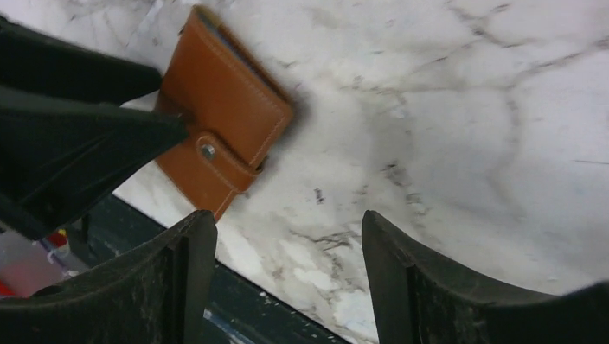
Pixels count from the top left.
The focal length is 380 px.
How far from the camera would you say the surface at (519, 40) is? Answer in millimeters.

Its depth is about 130 mm.

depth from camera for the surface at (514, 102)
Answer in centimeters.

13.8 cm.

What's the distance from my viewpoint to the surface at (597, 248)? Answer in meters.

About 0.141 m.

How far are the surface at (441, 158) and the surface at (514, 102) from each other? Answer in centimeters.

My estimate is 3.6 cm.

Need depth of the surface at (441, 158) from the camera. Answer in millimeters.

The surface at (441, 158) sits about 161 mm away.

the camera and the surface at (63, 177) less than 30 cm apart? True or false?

True

